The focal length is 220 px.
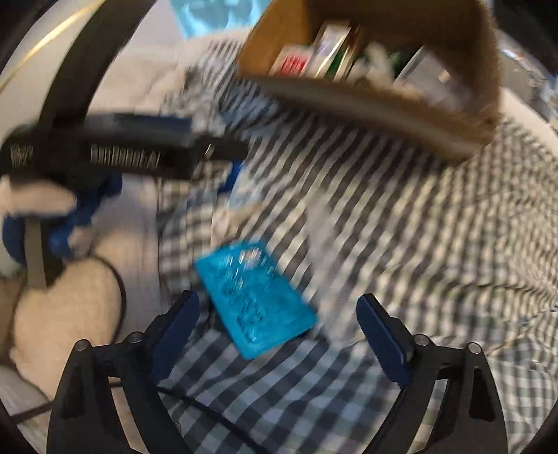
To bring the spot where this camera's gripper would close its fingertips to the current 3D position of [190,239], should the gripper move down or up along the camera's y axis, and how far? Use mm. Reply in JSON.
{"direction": "up", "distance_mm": 31}

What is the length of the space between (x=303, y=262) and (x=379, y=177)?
0.125 m

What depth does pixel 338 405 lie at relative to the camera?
4.32 inches

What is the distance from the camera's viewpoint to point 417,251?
0.167 m

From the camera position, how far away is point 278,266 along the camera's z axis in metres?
0.197

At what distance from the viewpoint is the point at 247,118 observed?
0.294 meters

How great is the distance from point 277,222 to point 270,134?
5.34 inches

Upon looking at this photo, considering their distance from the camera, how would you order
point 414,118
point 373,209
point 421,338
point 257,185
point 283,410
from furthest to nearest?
point 257,185
point 373,209
point 414,118
point 283,410
point 421,338

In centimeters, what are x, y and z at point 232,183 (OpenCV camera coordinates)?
(-5.0, -5.7, 23.3)

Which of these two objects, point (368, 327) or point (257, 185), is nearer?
point (368, 327)

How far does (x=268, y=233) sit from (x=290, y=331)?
9.6 cm

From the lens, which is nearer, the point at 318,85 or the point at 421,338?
the point at 421,338

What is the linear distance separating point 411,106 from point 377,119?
6.2 centimetres

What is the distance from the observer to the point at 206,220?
0.727 ft

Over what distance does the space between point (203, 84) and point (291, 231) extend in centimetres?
32.1

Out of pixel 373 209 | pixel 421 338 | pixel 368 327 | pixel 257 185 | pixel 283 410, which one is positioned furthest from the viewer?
pixel 257 185

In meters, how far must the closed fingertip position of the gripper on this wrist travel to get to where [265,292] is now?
0.051

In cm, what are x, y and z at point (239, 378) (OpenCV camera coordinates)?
(-3.0, 11.5, 14.2)

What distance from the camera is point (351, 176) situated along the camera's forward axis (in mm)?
222

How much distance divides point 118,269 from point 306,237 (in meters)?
0.222

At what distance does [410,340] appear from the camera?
65 mm

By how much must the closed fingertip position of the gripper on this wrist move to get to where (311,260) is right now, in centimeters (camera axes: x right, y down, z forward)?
(3.0, -1.2, 6.6)

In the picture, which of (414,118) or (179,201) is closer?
(414,118)

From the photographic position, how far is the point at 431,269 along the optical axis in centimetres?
15.6

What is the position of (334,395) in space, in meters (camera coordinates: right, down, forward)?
(0.041, 0.116, 0.119)

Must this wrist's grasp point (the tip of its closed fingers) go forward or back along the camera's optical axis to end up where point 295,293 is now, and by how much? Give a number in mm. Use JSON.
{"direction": "forward", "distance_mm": 52}

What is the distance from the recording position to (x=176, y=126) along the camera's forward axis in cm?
9.9
